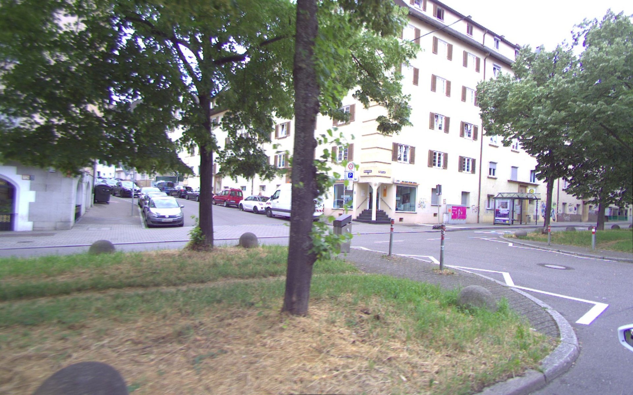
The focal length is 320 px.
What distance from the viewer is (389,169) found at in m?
24.3

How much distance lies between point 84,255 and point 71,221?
1189 centimetres

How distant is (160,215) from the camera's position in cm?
1638

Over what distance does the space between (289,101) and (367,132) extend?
21.7m

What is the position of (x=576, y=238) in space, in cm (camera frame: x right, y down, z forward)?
(1130, 162, 1423)

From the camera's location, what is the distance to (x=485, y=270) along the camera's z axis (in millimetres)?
7428

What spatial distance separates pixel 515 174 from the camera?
33973 millimetres

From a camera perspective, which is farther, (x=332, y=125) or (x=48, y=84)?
(x=48, y=84)

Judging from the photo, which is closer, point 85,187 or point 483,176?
point 85,187

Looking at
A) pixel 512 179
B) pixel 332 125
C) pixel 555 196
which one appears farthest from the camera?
pixel 555 196

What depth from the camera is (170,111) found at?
5.18 meters

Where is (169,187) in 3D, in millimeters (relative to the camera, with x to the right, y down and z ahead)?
(-20079, -1670, 43768)

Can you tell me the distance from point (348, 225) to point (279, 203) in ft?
54.1

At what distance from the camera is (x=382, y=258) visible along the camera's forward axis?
7.90 m

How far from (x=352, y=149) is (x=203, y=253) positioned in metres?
19.6

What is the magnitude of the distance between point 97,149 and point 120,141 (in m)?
0.42

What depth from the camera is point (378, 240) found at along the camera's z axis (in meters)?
12.5

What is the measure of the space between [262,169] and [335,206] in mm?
3044

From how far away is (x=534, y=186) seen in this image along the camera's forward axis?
1429 inches

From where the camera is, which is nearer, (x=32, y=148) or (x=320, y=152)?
(x=320, y=152)

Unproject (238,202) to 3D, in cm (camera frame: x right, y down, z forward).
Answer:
(-713, 24, 2868)

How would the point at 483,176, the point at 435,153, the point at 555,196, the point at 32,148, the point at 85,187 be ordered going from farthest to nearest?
the point at 555,196
the point at 483,176
the point at 435,153
the point at 85,187
the point at 32,148

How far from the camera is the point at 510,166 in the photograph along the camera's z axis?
109ft
